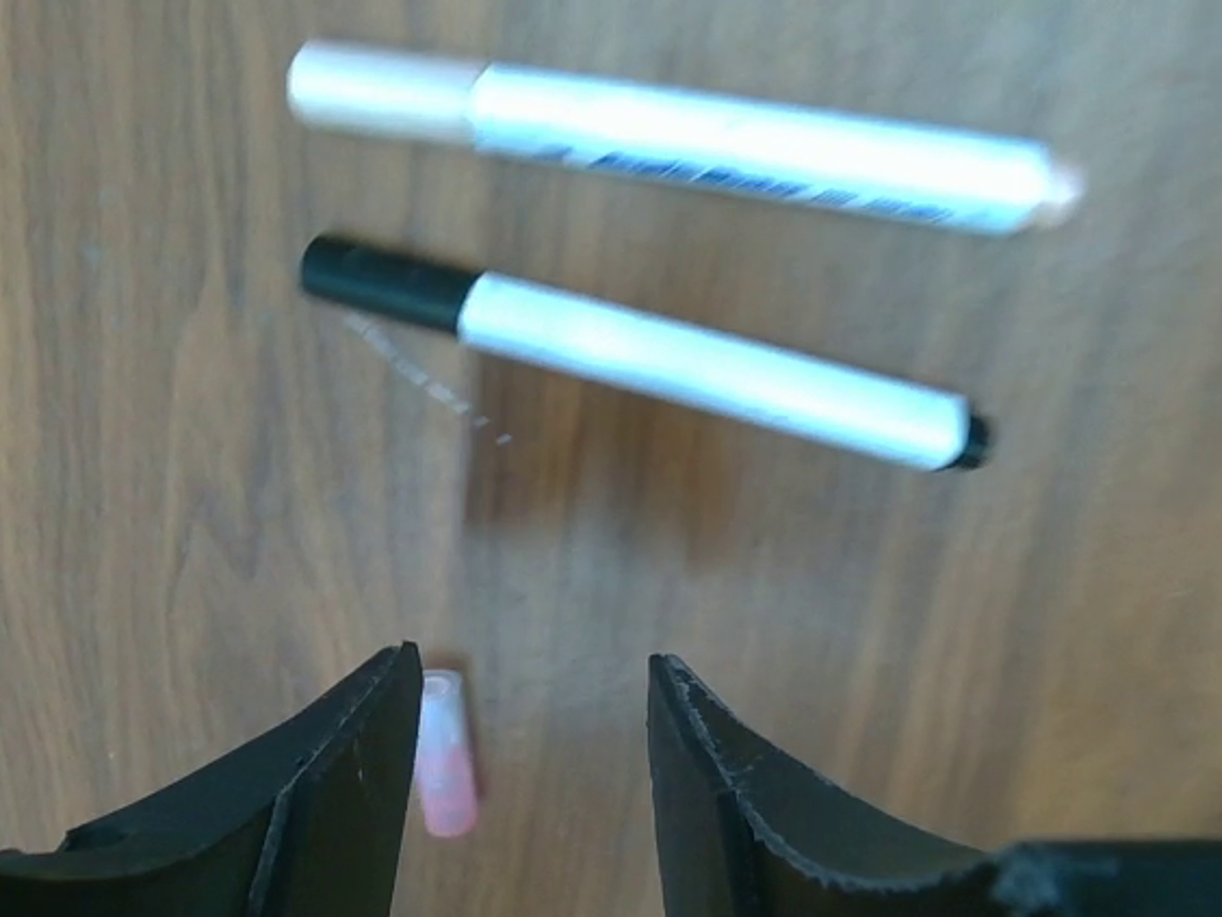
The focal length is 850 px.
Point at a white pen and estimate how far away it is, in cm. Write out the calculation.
Pixel: (787, 152)
Edge pixels: (290, 80), (1080, 197)
Size in the image = sqrt((1080 - 290)^2 + (197 - 80)^2) = 799 px
Actual size ≈ 12.8 cm
Depth = focal length * actual size / size in the image = 850 * 12.8 / 799 = 13.6 cm
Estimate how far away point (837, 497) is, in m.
0.159
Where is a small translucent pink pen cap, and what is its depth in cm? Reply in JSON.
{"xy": [445, 779], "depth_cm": 19.1}
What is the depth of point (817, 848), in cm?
6.7
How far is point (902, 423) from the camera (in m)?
0.144
